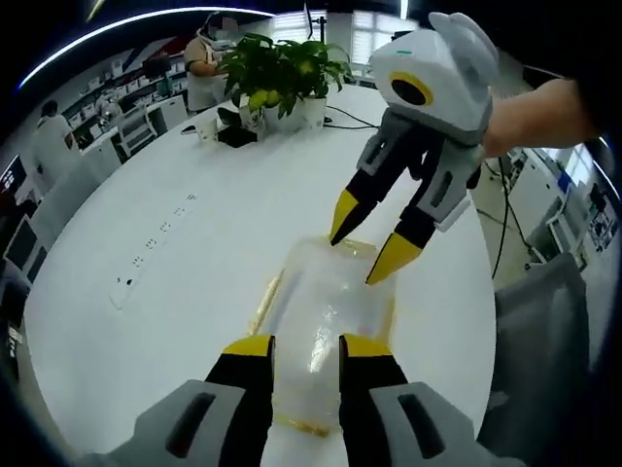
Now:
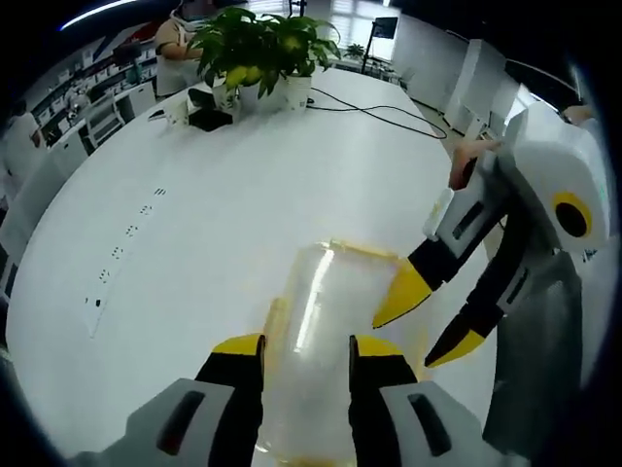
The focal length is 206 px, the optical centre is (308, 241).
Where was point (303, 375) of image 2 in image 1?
[292, 348]
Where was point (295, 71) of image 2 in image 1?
[312, 92]
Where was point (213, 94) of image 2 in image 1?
[239, 114]
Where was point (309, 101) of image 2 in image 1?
[326, 120]
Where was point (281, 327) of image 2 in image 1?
[279, 307]
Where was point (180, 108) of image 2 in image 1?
[210, 125]
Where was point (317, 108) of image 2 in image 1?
[334, 126]
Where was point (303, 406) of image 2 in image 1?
[287, 377]
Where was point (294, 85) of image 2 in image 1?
[311, 106]
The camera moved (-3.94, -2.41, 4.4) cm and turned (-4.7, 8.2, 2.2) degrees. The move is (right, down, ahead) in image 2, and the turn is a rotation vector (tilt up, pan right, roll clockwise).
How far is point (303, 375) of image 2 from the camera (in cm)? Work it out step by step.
In image 1: (292, 348)
Lens distortion: too large to triangulate
Depth by eye ≈ 16.7 cm
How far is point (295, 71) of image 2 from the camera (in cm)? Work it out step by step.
In image 1: (312, 92)
Lens distortion: too large to triangulate
Depth by eye ≈ 39.9 cm
